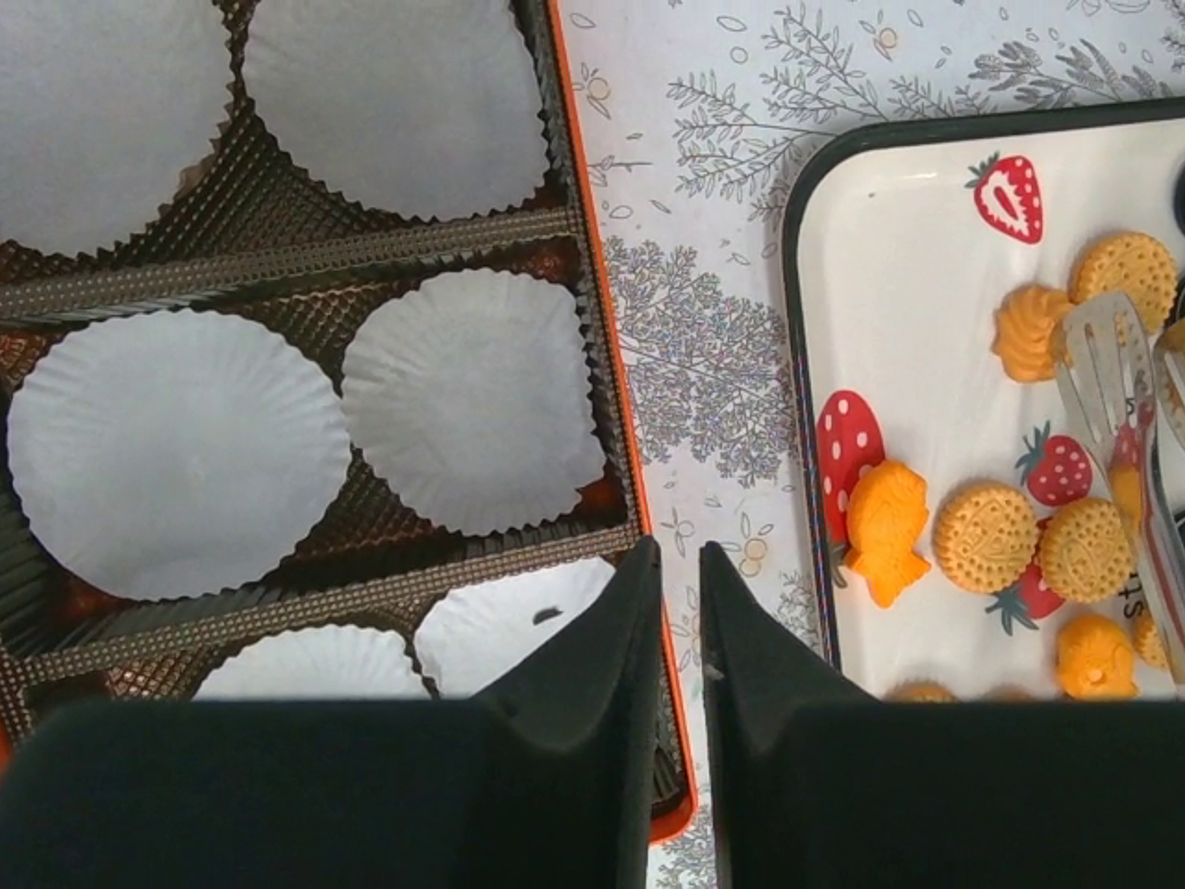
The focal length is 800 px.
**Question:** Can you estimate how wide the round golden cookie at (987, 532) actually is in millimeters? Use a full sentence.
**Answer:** Width-wise, the round golden cookie at (987, 532) comes in at 48mm.

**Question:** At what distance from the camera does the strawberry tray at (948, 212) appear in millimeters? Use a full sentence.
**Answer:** The scene depth at the strawberry tray at (948, 212) is 327mm.

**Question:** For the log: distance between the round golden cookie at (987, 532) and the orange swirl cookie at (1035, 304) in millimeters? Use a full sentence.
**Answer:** Going straight from the round golden cookie at (987, 532) to the orange swirl cookie at (1035, 304) covers 98mm.

